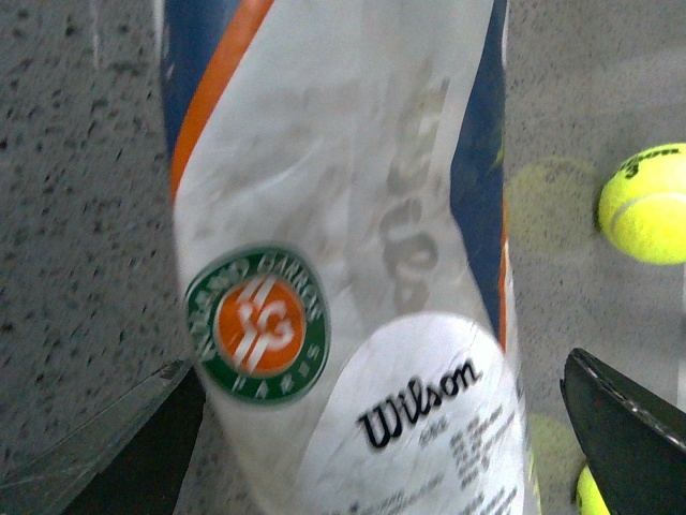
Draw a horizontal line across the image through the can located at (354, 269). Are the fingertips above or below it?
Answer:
below
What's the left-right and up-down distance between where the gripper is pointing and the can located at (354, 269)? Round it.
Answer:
left by 0.01 meters, up by 0.03 meters
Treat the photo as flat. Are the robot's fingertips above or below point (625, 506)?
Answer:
above
